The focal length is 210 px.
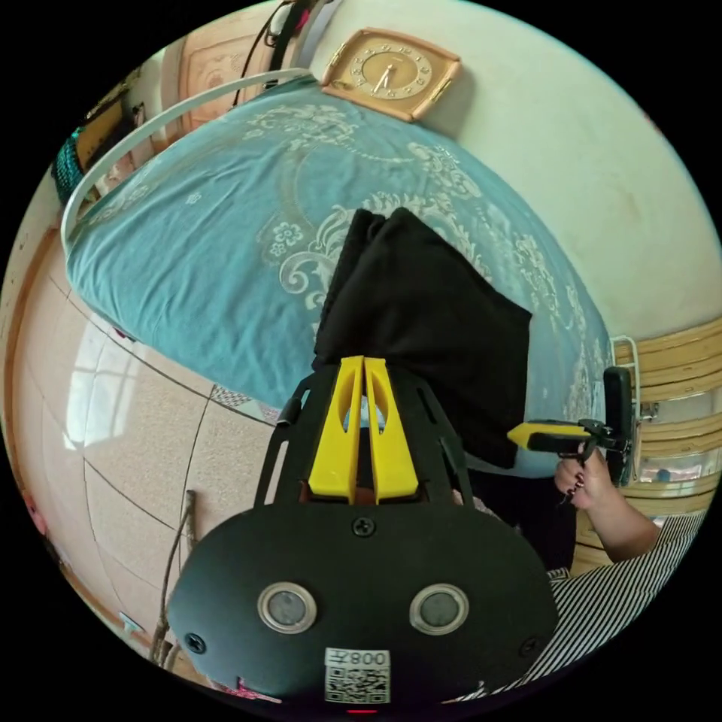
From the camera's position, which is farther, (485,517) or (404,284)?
(404,284)

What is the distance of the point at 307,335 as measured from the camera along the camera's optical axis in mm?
233

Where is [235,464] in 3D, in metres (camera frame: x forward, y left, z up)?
(0.665, 0.493, -0.361)

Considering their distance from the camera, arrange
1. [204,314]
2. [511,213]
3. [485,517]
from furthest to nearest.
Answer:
[511,213]
[204,314]
[485,517]

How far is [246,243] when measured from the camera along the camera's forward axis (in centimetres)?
22.1

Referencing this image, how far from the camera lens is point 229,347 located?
20.4 cm

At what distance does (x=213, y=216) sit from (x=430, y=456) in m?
0.370

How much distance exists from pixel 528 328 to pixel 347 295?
0.412 meters

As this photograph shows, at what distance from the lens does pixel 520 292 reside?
0.413m

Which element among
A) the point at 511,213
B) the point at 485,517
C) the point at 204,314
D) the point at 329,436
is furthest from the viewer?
the point at 511,213

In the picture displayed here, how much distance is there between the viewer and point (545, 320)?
44.7 centimetres

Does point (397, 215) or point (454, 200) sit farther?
point (454, 200)

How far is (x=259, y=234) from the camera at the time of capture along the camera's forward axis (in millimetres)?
228

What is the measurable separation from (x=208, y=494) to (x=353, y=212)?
1009 mm

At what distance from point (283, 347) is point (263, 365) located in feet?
0.096

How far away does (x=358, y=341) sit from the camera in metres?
0.214

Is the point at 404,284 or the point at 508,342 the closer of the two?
the point at 404,284

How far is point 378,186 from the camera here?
12.42 inches

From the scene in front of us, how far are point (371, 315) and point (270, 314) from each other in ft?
0.376

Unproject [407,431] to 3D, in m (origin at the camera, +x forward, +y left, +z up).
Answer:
(0.081, -0.017, -0.025)

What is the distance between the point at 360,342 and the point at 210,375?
18.0cm

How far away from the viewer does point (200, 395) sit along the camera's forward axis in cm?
65.7

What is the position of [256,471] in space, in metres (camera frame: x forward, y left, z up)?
(0.696, 0.416, -0.395)
